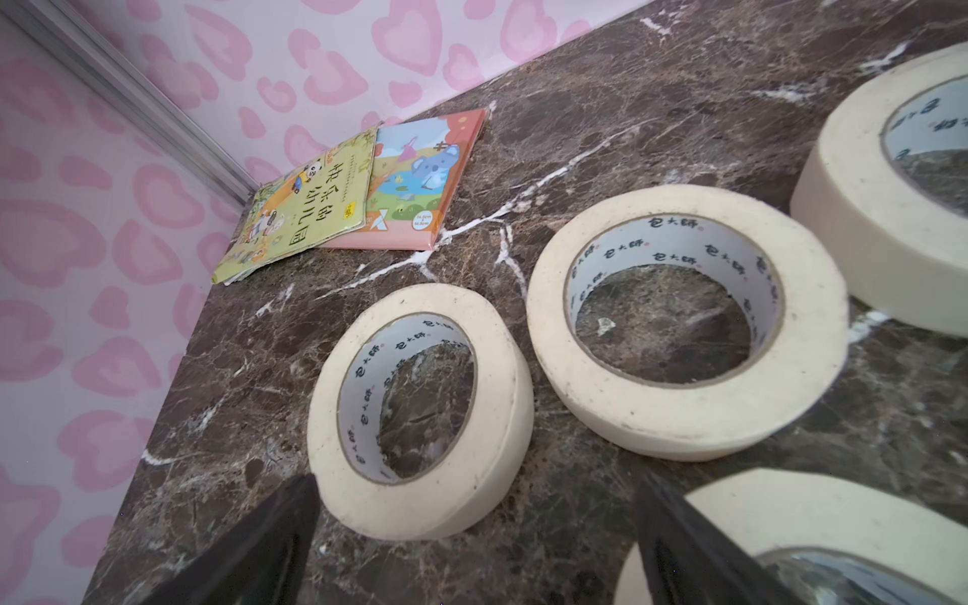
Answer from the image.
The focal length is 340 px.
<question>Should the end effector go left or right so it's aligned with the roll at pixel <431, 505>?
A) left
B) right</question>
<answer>A)</answer>
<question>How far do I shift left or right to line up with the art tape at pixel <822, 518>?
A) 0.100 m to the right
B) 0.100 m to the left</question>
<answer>A)</answer>
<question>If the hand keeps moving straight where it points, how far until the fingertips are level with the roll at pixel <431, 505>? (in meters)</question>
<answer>0.024 m</answer>
